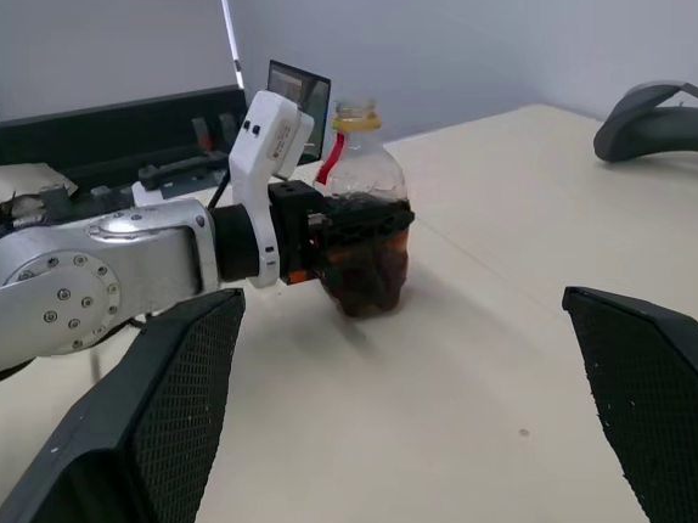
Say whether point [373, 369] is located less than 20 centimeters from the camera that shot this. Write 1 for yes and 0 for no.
0
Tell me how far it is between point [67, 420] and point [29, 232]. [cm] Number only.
22.0
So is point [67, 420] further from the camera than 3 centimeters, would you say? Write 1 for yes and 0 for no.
1
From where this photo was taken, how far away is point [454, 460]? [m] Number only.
0.250
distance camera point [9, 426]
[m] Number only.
0.290
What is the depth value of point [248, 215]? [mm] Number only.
298
